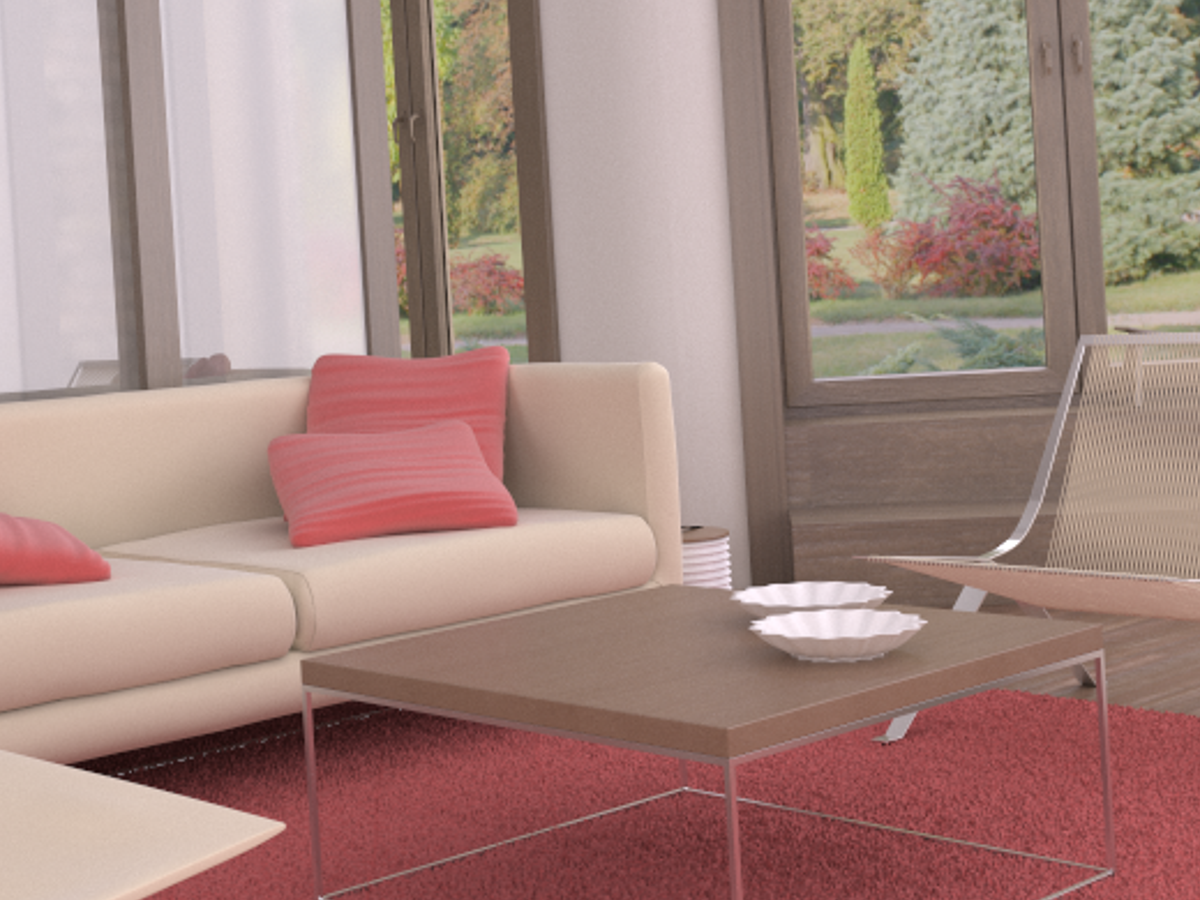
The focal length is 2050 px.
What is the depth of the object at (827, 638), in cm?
292.9
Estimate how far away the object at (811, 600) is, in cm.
321.0
